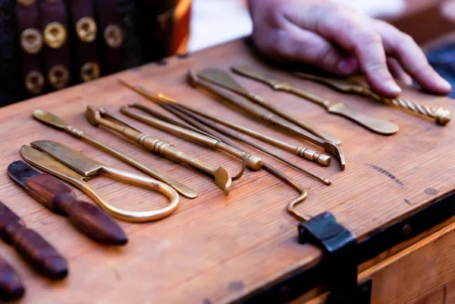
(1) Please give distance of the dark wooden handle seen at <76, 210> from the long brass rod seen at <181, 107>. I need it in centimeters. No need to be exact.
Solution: approx 16 centimeters
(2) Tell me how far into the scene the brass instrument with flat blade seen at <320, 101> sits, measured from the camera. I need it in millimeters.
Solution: 615 millimeters or so.
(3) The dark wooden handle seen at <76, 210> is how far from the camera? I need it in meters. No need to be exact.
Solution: The depth is 0.47 meters.
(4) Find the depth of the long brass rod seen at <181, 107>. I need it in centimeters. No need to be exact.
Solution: The camera is 60 centimeters from the long brass rod seen at <181, 107>.
